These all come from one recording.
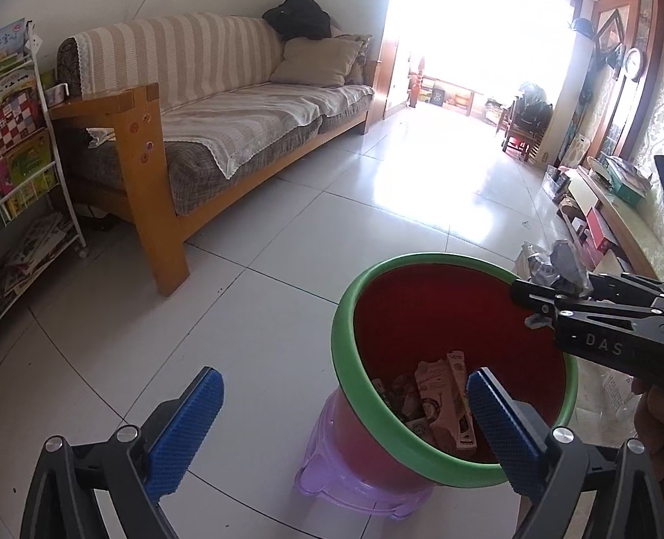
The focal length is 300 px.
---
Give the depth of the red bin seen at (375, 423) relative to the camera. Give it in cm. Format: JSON {"estimate_cm": 17.3}
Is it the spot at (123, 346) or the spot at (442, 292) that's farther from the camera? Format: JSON {"estimate": "spot at (123, 346)"}
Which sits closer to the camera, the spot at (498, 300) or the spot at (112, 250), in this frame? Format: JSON {"estimate": "spot at (498, 300)"}
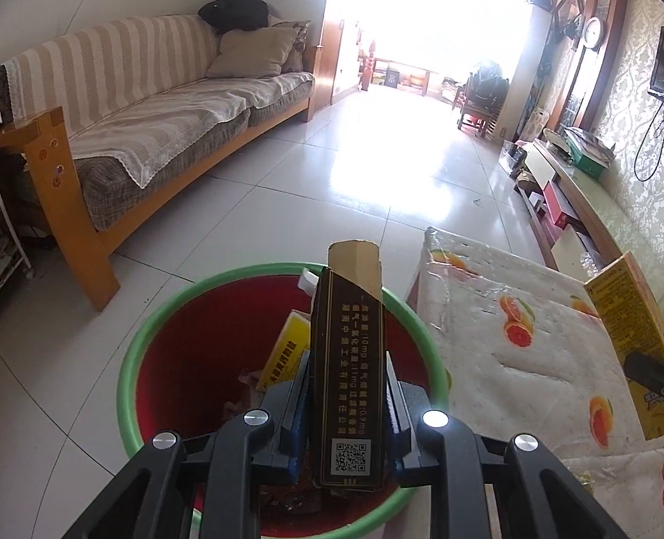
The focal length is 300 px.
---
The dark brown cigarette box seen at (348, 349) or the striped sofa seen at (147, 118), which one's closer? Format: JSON {"estimate": "dark brown cigarette box"}
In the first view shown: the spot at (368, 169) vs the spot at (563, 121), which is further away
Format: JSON {"estimate": "spot at (563, 121)"}
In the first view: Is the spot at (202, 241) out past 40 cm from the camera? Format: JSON {"estimate": true}
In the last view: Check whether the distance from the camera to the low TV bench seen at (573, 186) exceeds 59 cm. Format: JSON {"estimate": true}
